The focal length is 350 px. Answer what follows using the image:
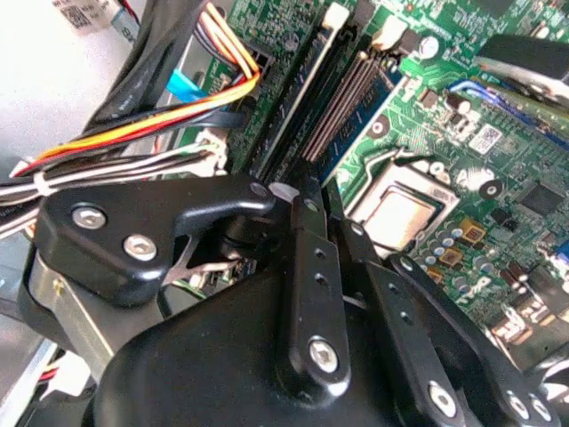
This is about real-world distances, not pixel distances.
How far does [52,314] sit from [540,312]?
0.886 feet

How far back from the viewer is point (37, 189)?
0.375 feet

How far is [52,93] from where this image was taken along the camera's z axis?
0.168 metres

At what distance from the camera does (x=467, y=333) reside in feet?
0.335

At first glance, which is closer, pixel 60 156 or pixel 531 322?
pixel 60 156

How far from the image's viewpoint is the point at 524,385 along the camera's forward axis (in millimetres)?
91

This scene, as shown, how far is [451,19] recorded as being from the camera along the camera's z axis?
0.467 ft

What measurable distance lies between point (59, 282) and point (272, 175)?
0.114m

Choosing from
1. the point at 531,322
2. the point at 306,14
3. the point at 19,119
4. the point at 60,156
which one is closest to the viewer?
the point at 60,156

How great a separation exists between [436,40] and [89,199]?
0.476 feet

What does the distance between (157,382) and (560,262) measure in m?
0.244

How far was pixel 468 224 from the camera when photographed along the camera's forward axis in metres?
0.192

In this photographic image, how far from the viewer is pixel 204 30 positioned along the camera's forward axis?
10.3cm

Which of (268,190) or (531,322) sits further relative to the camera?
(531,322)

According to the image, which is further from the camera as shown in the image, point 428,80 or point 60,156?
point 428,80

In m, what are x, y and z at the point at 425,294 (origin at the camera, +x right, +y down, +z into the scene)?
(0.045, 0.027, 0.112)

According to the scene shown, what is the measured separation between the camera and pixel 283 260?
99 mm

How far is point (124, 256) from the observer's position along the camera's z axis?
70mm

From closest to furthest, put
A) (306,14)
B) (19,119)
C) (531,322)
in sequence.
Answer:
(306,14) < (19,119) < (531,322)

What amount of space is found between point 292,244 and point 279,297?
19 millimetres

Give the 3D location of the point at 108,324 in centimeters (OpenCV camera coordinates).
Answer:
(-3.4, 2.2, 6.9)

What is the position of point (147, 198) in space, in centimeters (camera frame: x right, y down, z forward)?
(-3.4, -0.3, 8.7)

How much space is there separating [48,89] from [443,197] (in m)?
0.203
